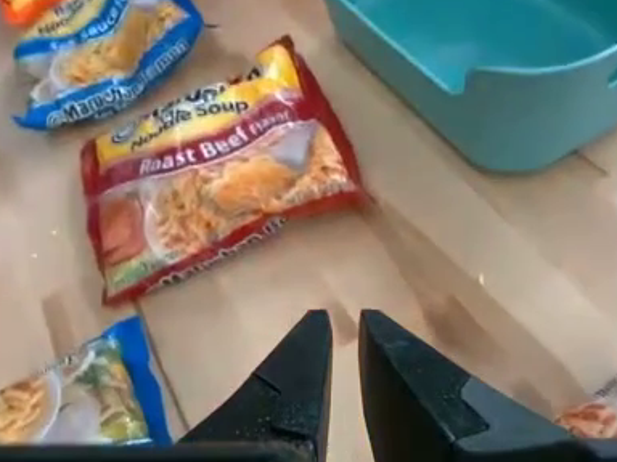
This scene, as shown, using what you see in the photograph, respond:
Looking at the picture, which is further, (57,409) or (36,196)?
(36,196)

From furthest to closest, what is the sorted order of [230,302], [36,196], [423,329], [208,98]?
[36,196] > [208,98] > [230,302] > [423,329]

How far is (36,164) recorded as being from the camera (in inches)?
13.10

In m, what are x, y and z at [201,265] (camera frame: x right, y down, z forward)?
(-0.053, 0.017, 0.257)

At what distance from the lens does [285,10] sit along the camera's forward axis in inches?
14.83

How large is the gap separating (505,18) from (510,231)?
158mm

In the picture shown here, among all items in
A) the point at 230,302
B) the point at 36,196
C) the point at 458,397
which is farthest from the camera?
the point at 36,196

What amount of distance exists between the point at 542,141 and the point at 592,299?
0.234 feet

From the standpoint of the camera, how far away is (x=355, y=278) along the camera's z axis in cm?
24.7

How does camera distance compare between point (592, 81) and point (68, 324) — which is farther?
point (68, 324)

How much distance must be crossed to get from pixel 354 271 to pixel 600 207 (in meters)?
0.12

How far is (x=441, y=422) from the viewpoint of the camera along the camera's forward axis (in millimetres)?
62

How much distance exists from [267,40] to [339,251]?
179 mm

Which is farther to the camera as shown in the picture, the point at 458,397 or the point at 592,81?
the point at 592,81

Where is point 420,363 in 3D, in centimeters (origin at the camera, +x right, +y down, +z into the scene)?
(1.7, 2.0, 7.9)

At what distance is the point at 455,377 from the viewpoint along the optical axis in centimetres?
7.4

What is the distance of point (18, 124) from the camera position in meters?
0.33

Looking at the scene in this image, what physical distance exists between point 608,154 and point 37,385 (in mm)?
286

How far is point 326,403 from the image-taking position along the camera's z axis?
0.07m

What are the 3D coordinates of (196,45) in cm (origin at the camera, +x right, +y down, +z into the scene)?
(-7.9, -13.1, 37.2)

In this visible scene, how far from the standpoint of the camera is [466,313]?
0.747ft

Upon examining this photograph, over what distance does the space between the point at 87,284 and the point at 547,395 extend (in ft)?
0.73

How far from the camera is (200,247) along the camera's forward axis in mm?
251
